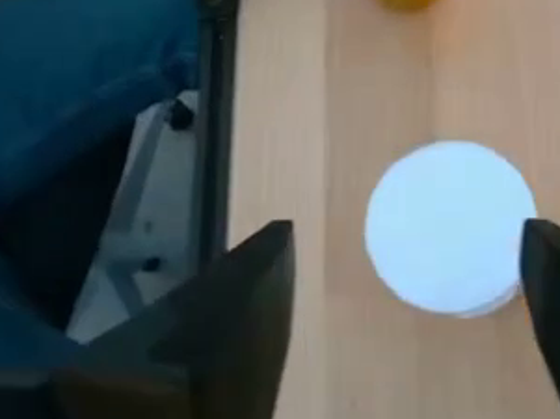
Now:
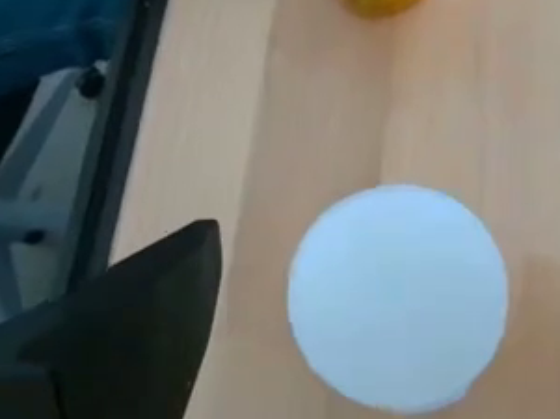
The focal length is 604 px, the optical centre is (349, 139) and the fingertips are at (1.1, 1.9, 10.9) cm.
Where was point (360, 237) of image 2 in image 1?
[414, 187]
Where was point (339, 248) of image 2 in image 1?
[399, 199]
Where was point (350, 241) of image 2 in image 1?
[407, 191]
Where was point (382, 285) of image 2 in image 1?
[436, 221]
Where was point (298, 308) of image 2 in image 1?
[375, 250]
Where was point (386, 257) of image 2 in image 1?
[437, 199]
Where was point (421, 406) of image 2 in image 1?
[483, 307]
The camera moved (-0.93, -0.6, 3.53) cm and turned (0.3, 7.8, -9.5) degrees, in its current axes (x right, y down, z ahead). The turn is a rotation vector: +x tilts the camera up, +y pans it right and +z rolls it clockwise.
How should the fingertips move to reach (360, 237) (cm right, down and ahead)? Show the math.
Same point in image 1: (414, 187)
Lens distortion: small
Corrected for the turn = (414, 187) rotated by (-0.3, -7.8, 9.5) degrees = (323, 193)
Disparity in y = 193 - 237 = -44 px
Pixels from centre = 193 - 139 = 54 px
Depth = (focal length * move down - pixels from centre * move ahead) / disparity = (604 * (-0.6) - 54 * 3.53) / (-44) = (-362.4 - 190.62) / (-44) = -553.02 / (-44) = 12.6 cm
Right of the camera = (x - centre x) * depth / focal length = (360 - 349) * 12.6 / 604 = 0.2 cm
Down from the camera = (y - centre y) * depth / focal length = (237 - 139) * 12.6 / 604 = 2.0 cm
Offset = (right, down, depth) - fingertips = (0.2, 2.0, 12.6) - (1.1, 1.9, 10.9) = (-0.9, 0.1, 1.7) cm
Between the fingers? no
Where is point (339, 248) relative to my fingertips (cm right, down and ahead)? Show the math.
Same point in image 1: (399, 199)
Lens distortion: small
Corrected for the turn = (399, 199) rotated by (-0.3, -7.8, 9.5) degrees = (306, 203)
Disparity in y = 203 - 248 = -45 px
Pixels from centre = 203 - 139 = 64 px
Depth = (focal length * move down - pixels from centre * move ahead) / disparity = (604 * (-0.6) - 64 * 3.53) / (-45) = (-362.4 - 225.92) / (-45) = -588.32 / (-45) = 13.1 cm
Right of the camera = (x - centre x) * depth / focal length = (339 - 349) * 13.1 / 604 = -0.2 cm
Down from the camera = (y - centre y) * depth / focal length = (248 - 139) * 13.1 / 604 = 2.4 cm
Offset = (right, down, depth) - fingertips = (-0.2, 2.4, 13.1) - (1.1, 1.9, 10.9) = (-1.3, 0.5, 2.2) cm
Between the fingers? no
